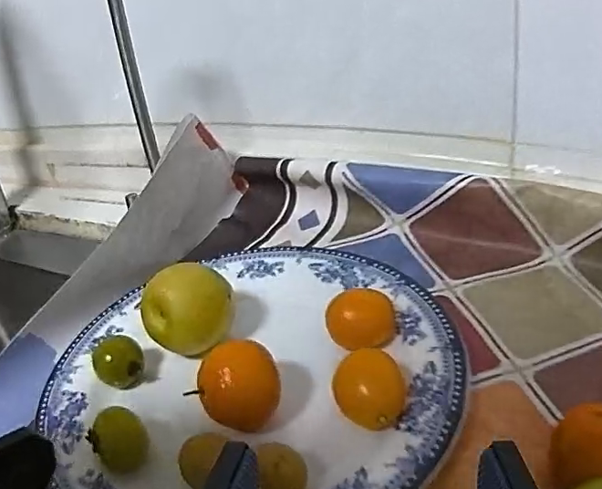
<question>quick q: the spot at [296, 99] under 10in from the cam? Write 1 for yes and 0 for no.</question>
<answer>0</answer>
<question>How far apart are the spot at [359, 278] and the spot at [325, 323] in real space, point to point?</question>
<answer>approx. 1.5in</answer>
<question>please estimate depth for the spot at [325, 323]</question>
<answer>approx. 12.0in</answer>
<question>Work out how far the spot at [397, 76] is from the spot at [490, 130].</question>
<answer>approx. 2.8in</answer>
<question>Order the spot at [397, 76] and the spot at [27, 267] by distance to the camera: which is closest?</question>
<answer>the spot at [397, 76]</answer>
